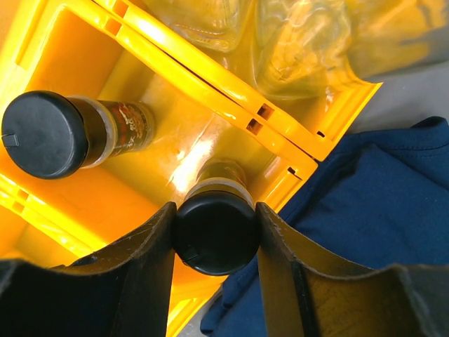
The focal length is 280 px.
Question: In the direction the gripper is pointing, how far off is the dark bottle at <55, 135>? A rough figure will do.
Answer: 1 centimeter

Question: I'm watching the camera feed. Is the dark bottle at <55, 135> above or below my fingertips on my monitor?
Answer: Above

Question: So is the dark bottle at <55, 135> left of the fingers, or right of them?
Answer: Left

